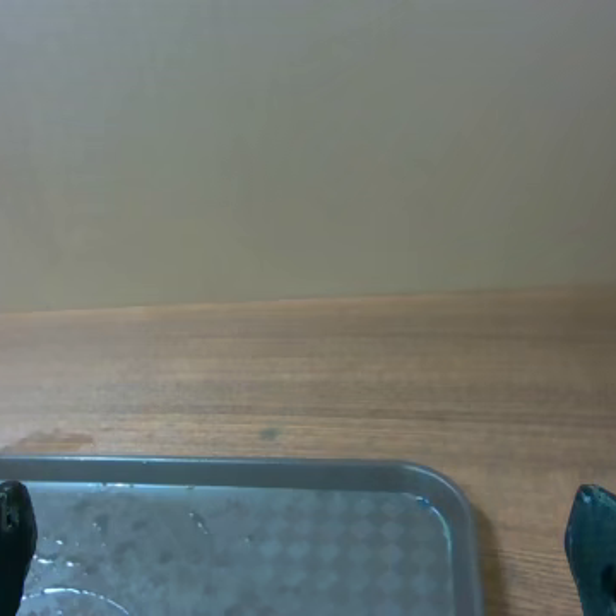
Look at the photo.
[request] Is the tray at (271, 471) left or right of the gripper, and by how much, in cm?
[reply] About 2.2 cm left.
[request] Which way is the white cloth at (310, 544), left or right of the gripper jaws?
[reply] I don't see any white cloth in this image.
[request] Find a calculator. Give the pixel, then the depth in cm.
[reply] This photo doesn't show any calculator.
